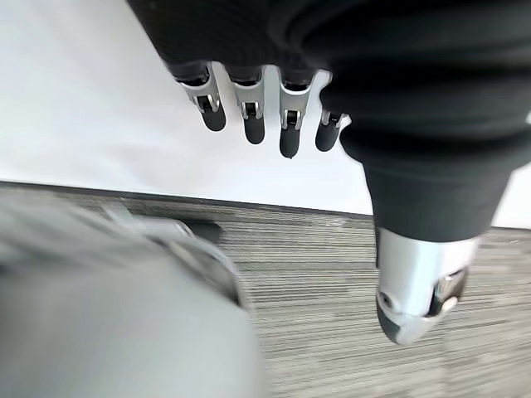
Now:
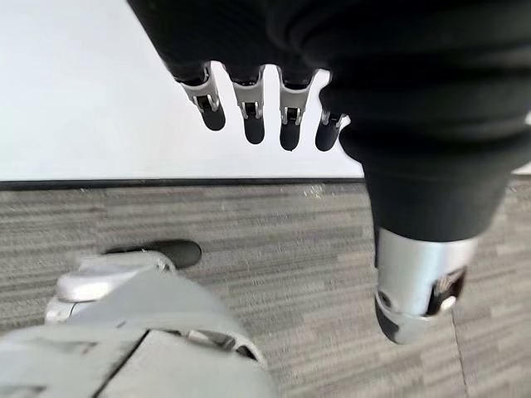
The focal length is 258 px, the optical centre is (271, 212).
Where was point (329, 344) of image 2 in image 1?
[330, 374]
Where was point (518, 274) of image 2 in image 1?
[510, 325]
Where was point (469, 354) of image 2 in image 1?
[454, 394]
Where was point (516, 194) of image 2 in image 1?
[519, 246]
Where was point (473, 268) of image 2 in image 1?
[469, 313]
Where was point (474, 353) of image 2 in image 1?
[460, 396]
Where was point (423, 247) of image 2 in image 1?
on the gripper
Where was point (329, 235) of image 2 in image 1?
[344, 268]
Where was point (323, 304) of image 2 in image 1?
[330, 335]
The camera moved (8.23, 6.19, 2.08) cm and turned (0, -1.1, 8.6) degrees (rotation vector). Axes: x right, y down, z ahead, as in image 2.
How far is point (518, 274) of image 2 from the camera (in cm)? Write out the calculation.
Same point in image 1: (510, 325)
Lens distortion: small
Without the rotation = (510, 325) rotated by (0, 1.1, -8.6) degrees = (534, 289)
Parallax in x = 534 - 518 = 16 px
Pixels from centre = 534 - 271 = 263 px
Depth = (focal length * move right - pixels from centre * move ahead) / parallax = (258 * 8.23 - 263 * 2.08) / 16 = (2123.34 - 547.04) / 16 = 1576.3 / 16 = 98.5 cm
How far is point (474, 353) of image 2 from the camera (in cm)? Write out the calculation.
Same point in image 1: (460, 396)
Lens distortion: small
Without the rotation = (460, 396) rotated by (0, 1.1, -8.6) degrees = (494, 368)
Parallax in x = 494 - 474 = 20 px
Pixels from centre = 494 - 271 = 223 px
Depth = (focal length * move right - pixels from centre * move ahead) / parallax = (258 * 8.23 - 223 * 2.08) / 20 = (2123.34 - 463.84) / 20 = 1659.5 / 20 = 83.0 cm
